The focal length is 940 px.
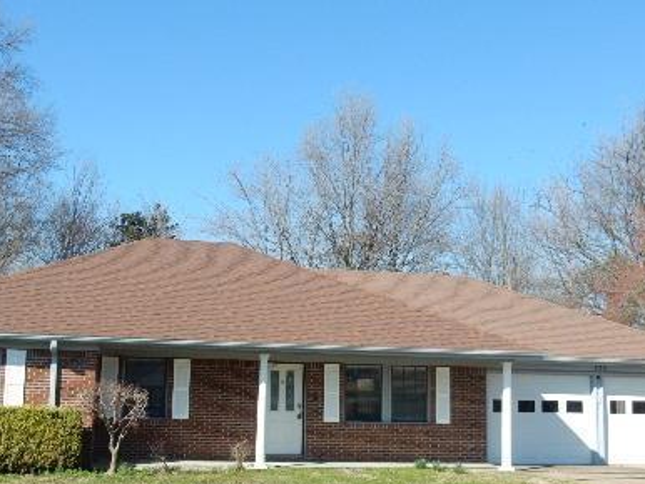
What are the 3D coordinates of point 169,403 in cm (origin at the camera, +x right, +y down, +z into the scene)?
(-322, 339, 1973)

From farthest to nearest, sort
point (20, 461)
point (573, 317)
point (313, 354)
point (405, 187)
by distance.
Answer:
point (405, 187)
point (573, 317)
point (313, 354)
point (20, 461)

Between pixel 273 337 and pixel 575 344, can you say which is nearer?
pixel 273 337

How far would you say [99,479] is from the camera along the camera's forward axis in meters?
15.7

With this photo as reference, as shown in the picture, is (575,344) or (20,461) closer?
(20,461)

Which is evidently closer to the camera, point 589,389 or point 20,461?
point 20,461

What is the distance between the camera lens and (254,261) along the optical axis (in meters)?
24.0

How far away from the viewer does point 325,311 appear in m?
21.1

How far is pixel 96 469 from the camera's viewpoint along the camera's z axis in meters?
17.5

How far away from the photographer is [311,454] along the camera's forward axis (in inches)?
800

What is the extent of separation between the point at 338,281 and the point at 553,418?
6.09m

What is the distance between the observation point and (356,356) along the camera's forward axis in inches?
788

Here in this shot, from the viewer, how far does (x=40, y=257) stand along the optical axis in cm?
4401

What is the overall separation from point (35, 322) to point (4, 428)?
2.45 metres

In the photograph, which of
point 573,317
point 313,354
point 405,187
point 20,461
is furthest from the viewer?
point 405,187

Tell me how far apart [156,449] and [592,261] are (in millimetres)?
29139

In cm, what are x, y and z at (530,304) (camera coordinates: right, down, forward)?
(574, 173, 2611)

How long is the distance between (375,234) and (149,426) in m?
22.8

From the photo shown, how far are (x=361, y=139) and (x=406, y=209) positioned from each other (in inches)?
144

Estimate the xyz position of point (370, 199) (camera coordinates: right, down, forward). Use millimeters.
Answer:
(2063, -1841, 41071)

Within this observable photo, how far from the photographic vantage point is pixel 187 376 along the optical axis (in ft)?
65.1

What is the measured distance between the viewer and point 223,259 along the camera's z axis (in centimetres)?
2385

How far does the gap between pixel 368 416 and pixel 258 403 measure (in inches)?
109
